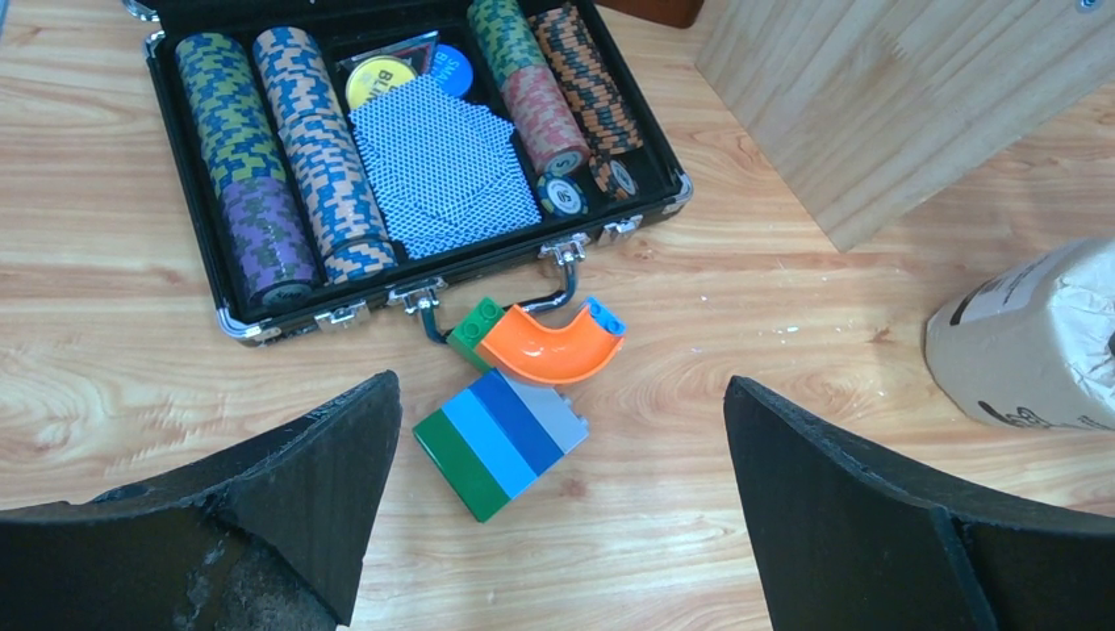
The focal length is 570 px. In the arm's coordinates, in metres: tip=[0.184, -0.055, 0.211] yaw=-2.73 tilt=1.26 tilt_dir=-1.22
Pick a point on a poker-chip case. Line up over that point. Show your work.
Poker-chip case: at (350, 26)
Spot straight below the gripper: (505, 463)
Offset right in the picture ~ -0.121 m
Offset up in the picture ~ 0.287 m
Picture right, in the arm's axes = (cos(yaw), sin(yaw)) = (cos(-2.73), sin(-2.73)) = (-0.916, -0.400)
Picture up, in the arm's axes = (-sin(yaw), cos(yaw)) = (0.400, -0.916)
Move = offset right * picture right + offset up * picture up = -0.121 * (-0.916, -0.400) + 0.287 * (0.400, -0.916) = (0.226, -0.214) m
Target = tip + move = (0.184, -0.055) + (0.226, -0.214) = (0.410, -0.269) m
Distance to move = sqrt(0.226**2 + (-0.214)**2) = 0.311 m
Lined up before moving (within 0.02 m)? 0.311 >= 0.02, so no
